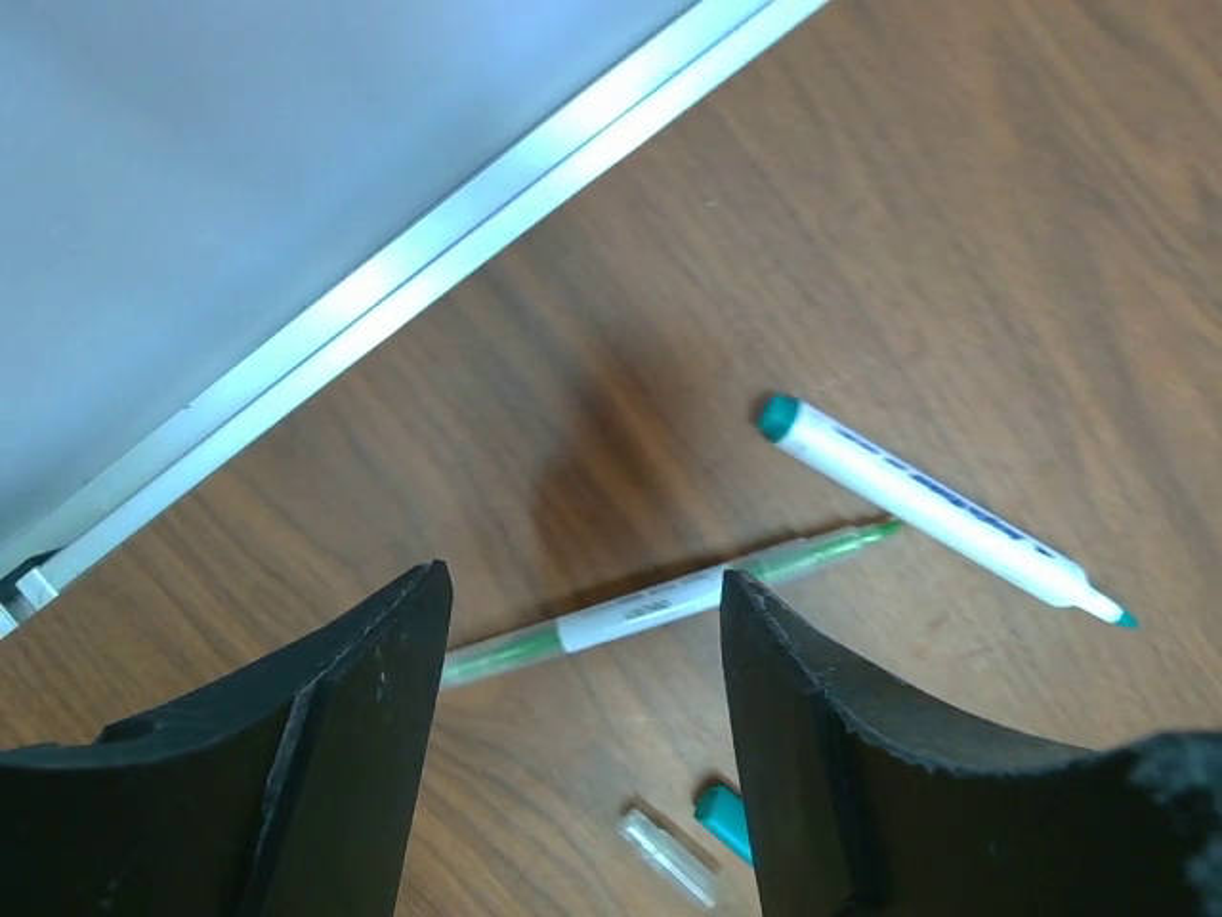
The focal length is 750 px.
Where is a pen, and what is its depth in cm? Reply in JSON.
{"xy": [799, 428], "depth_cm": 18.3}
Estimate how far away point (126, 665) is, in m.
0.214
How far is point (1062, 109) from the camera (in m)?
0.178
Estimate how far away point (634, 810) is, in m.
0.211
